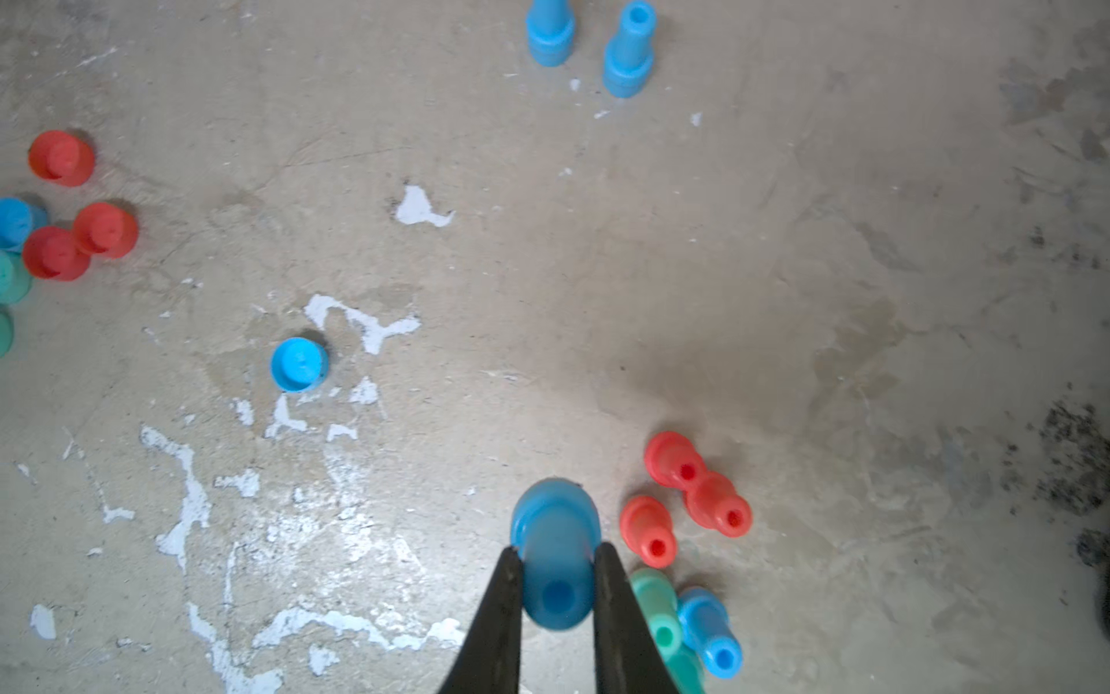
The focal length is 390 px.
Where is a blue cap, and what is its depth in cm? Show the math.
Pixel: (298, 365)
Opposite edges: (270, 364), (328, 364)
Apparent size = 328 − 270 = 58 px
True size ≈ 3.1 cm
Distance = focal length × true size ÷ apparent size = 390 × 3.1 ÷ 58 = 20.8 cm
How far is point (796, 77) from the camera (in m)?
0.227
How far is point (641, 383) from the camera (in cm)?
21.2
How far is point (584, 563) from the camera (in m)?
0.089
